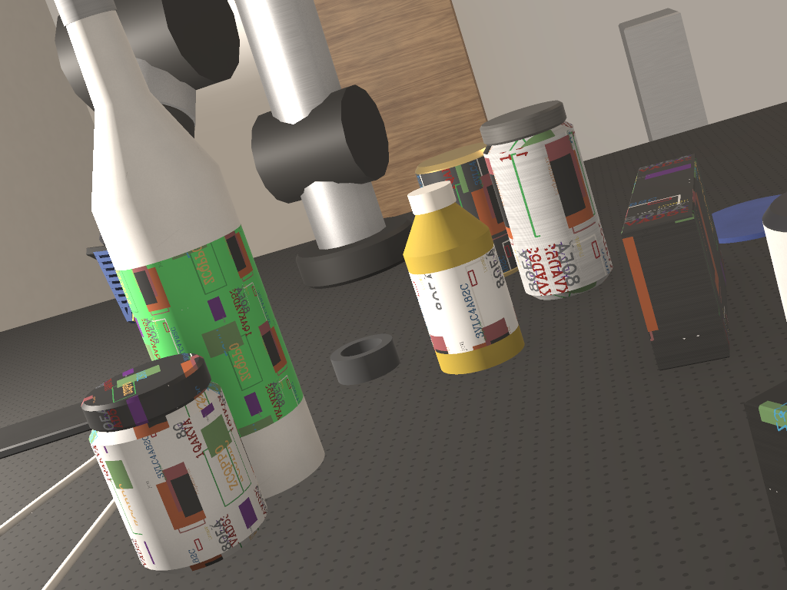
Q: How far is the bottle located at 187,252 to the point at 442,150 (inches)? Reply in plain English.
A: The distance from the bottle located at 187,252 to the point at 442,150 is 61.1 inches.
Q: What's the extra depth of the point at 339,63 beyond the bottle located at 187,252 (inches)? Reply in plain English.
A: The difference in camera distance, the point at 339,63 minus the bottle located at 187,252, is 58.9 inches.
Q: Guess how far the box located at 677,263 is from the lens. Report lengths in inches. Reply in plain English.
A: Along the camera's viewing axis, the box located at 677,263 is 22.8 inches out.
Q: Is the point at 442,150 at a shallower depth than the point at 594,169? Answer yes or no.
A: no
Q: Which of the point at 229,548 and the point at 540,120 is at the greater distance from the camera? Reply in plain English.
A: Depth comparison of the point at 229,548 and the point at 540,120: the farther is the point at 540,120.
